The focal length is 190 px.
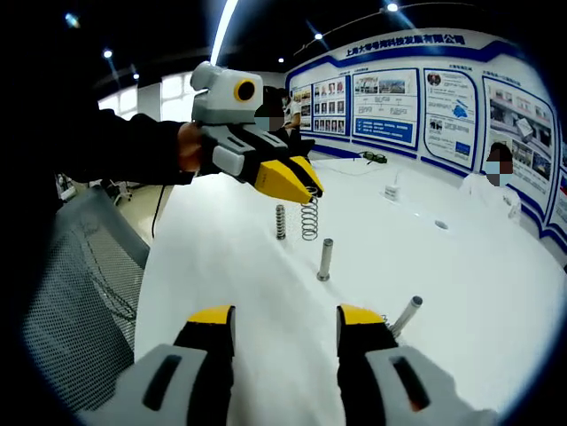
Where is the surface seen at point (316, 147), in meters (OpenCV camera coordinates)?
(0.619, -1.480, 3.635)

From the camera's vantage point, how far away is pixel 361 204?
428mm

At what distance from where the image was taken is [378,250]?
27.2 cm

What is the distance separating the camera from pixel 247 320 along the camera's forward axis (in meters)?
0.174

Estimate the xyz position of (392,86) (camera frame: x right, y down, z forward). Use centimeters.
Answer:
(133.7, -168.8, 164.5)

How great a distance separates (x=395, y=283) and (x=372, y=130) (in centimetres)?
266.6

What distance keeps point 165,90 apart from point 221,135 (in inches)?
190.88

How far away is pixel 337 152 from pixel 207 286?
10.852 ft

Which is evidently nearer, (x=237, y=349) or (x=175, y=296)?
(x=237, y=349)

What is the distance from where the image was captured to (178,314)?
170 mm

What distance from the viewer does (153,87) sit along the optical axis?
2692 mm

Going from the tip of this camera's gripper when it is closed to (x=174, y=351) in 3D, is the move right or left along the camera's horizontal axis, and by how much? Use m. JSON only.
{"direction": "left", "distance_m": 0.050}

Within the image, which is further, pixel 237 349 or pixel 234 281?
pixel 234 281

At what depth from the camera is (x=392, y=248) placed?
0.274 metres

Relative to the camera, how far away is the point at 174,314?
0.168 metres

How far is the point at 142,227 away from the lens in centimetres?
182.8

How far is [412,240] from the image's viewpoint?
29.2 centimetres

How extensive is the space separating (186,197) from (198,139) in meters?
0.369

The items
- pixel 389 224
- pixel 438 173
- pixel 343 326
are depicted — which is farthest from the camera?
pixel 438 173

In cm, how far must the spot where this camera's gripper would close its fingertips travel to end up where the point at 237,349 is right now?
8.1

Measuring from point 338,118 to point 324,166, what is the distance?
8.531 feet

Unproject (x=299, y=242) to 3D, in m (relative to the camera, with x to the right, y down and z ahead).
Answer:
(0.020, 0.037, 0.299)

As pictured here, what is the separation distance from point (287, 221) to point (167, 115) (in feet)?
15.225

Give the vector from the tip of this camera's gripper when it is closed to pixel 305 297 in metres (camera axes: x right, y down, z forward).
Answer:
(0.017, 0.028, 0.077)

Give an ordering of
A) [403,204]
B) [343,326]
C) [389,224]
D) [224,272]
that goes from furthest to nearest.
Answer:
[403,204]
[389,224]
[224,272]
[343,326]

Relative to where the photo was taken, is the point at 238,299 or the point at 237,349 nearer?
the point at 237,349

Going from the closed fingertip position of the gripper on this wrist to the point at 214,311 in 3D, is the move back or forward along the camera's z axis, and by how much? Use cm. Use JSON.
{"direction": "back", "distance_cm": 3.2}
